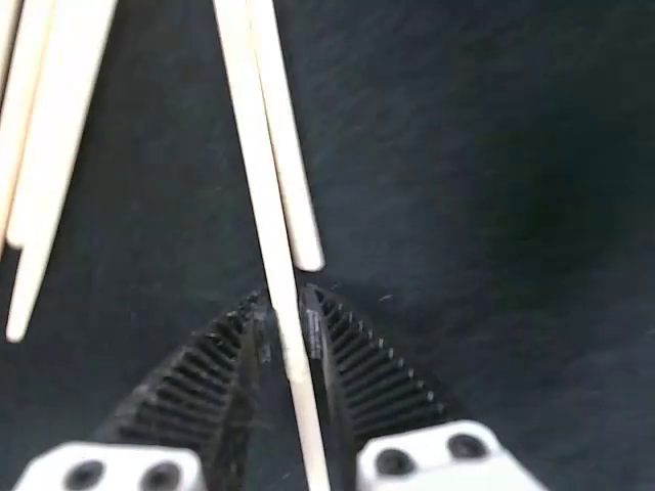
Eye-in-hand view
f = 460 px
Q: Measure how far the chopstick located at (248, 154) and the spot at pixel (636, 153) are from each other. Measure in centimetres. Format: JSON
A: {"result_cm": 10.0}
Q: When you look at this photo, can you tell me which of the two, the spot at pixel (126, 25) or the spot at pixel (388, 229), is positioned farther away from the camera that took it? Format: JSON
A: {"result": "spot at pixel (388, 229)"}
Q: Can you tell how far the chopstick located at (248, 154) is from the camera in centimetres? Format: JSON
A: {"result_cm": 11.1}
Q: Is the separation between the spot at pixel (636, 153) and the camera under 6 centimetres? Format: JSON
A: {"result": false}
